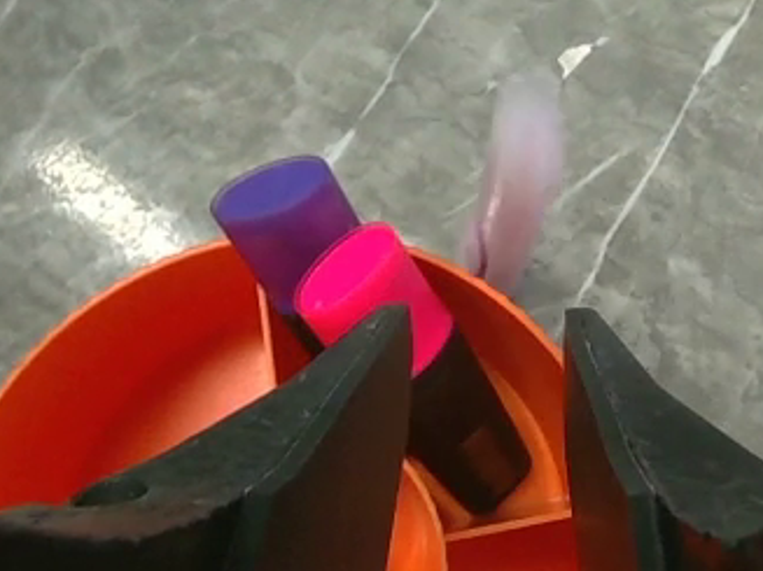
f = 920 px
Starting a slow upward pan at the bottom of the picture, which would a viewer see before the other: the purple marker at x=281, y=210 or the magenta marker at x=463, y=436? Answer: the magenta marker
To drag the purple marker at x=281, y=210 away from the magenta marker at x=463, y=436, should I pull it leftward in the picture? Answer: yes
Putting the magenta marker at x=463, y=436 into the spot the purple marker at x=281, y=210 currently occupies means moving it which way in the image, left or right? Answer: left
